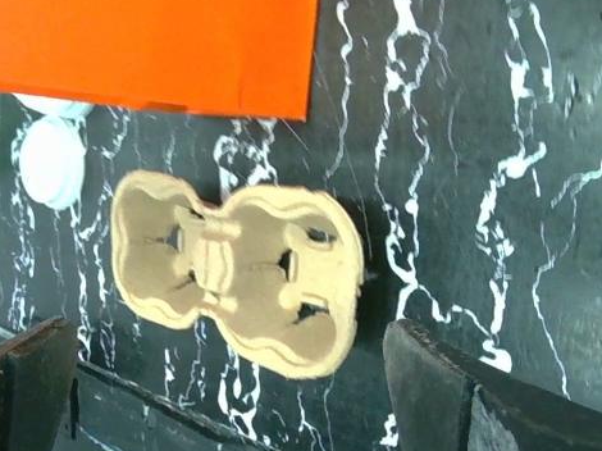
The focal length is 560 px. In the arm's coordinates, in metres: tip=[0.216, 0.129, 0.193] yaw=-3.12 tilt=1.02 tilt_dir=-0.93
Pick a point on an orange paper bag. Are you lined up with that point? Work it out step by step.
Orange paper bag: at (165, 30)
Where the gripper would land, going straight down: (481, 269)
Gap right in the picture ≈ -0.115 m
Gap up in the picture ≈ 0.116 m
Picture right, in the arm's axes = (cos(yaw), sin(yaw)) = (cos(-3.12), sin(-3.12)) = (-1.000, -0.022)
Picture up, in the arm's axes = (-sin(yaw), cos(yaw)) = (0.022, -1.000)
Move = gap right × picture right + gap up × picture up = -0.115 × (-1.000, -0.022) + 0.116 × (0.022, -1.000) = (0.118, -0.113) m
New position = tip + move = (0.216, 0.129) + (0.118, -0.113) = (0.334, 0.016) m
Length of the move = √(0.118² + (-0.113)²) = 0.163 m
Lined up (within 0.02 m)? 0.163 ≥ 0.02, so no
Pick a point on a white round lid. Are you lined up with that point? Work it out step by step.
White round lid: at (53, 147)
Where the gripper would land, going straight down: (481, 269)
Gap right in the picture ≈ -0.389 m
Gap up in the picture ≈ 0.085 m
Picture right, in the arm's axes = (cos(yaw), sin(yaw)) = (cos(-3.12), sin(-3.12)) = (-1.000, -0.022)
Picture up, in the arm's axes = (-sin(yaw), cos(yaw)) = (0.022, -1.000)
Move = gap right × picture right + gap up × picture up = -0.389 × (-1.000, -0.022) + 0.085 × (0.022, -1.000) = (0.391, -0.076) m
New position = tip + move = (0.216, 0.129) + (0.391, -0.076) = (0.607, 0.053) m
Length of the move = √(0.391² + (-0.076)²) = 0.398 m
Lined up (within 0.02 m)? 0.398 ≥ 0.02, so no
